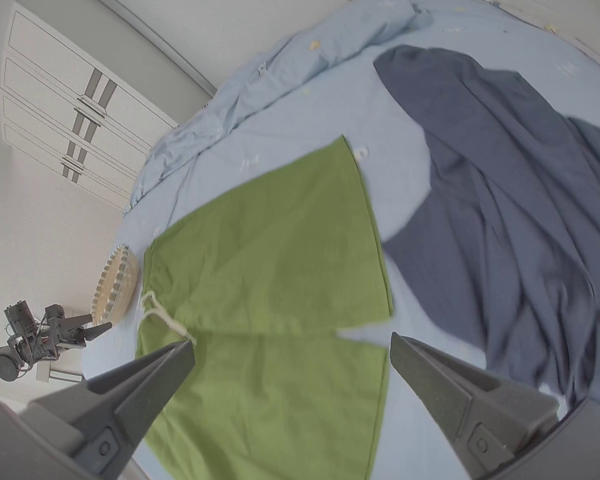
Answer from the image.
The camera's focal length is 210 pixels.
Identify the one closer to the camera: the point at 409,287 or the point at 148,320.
point at 409,287
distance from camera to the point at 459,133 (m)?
0.189
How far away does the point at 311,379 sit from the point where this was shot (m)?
0.183
